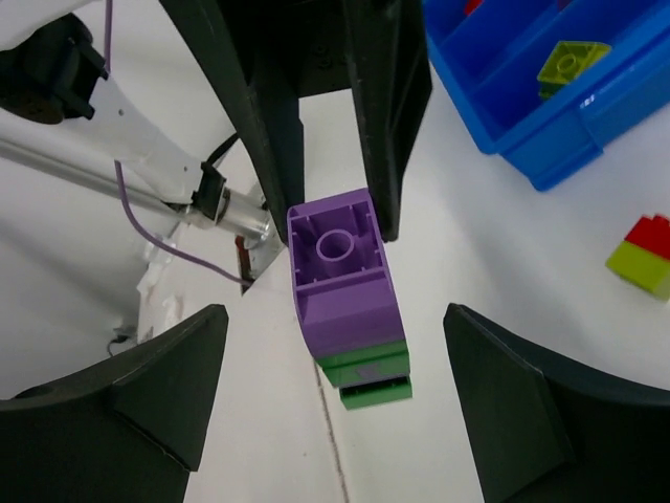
Query: The red lego at column 650, row 235: nearer than 51cm to the end effector's fingertips? Yes or no?
Result: yes
Query: Relative to my fingertips, how far to the side is the blue tray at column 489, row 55? Use a full sentence.
Result: I need to move sideways to line up with the blue tray, and the move is 15.5cm right.
Query: How far would the fingers have to move in a straight line to touch the purple brick at column 342, row 287? Use a full sentence.
Result: The purple brick at column 342, row 287 sits 1.8cm from the gripper's fingertips.
Query: How far does the green brick at column 394, row 390 sit from the gripper fingertips? Use a full sentence.
Result: The Euclidean distance from the gripper fingertips to the green brick at column 394, row 390 is 3.9cm.
Query: What is the projected distance from the fingertips to the blue tray along the approach direction? Use a full sentence.
Result: For the fingertips to be even with the blue tray, the arm must advance 34.4cm.
